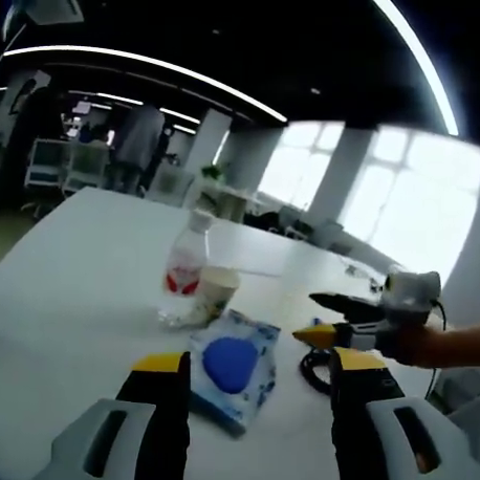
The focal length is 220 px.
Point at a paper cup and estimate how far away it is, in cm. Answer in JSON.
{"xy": [218, 283], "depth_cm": 33.8}
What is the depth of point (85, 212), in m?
0.535
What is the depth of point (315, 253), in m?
1.376
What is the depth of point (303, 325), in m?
0.478
